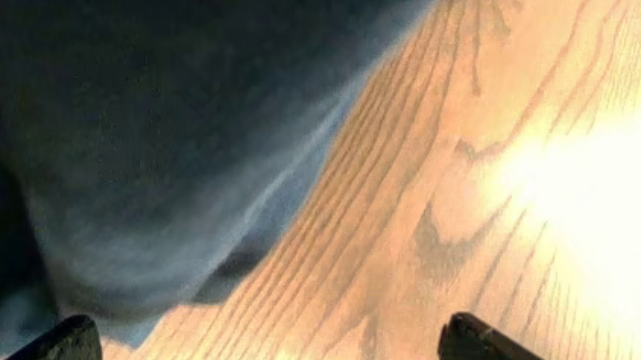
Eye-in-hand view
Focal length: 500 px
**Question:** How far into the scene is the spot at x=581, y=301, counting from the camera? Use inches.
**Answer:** 13.3 in

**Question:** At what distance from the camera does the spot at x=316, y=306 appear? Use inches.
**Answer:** 9.7 in

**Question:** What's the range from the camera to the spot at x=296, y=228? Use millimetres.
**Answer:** 255 mm

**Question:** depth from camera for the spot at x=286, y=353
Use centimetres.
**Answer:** 23.2 cm

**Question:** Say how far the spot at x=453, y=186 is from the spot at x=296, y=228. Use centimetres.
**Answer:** 11.4 cm

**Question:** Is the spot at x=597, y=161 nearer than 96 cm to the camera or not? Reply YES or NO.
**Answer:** YES

